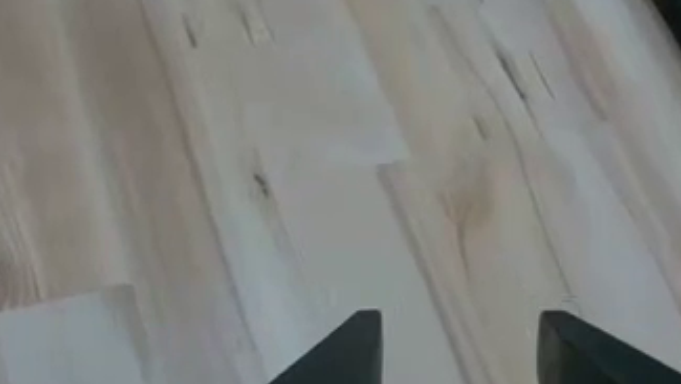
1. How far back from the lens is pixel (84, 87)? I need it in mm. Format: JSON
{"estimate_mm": 277}
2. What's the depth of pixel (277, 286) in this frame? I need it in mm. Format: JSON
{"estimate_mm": 264}
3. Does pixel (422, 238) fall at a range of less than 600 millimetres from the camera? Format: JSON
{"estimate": true}
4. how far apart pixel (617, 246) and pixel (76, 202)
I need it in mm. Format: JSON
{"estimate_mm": 246}
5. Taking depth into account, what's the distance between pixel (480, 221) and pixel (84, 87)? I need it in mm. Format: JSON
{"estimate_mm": 177}
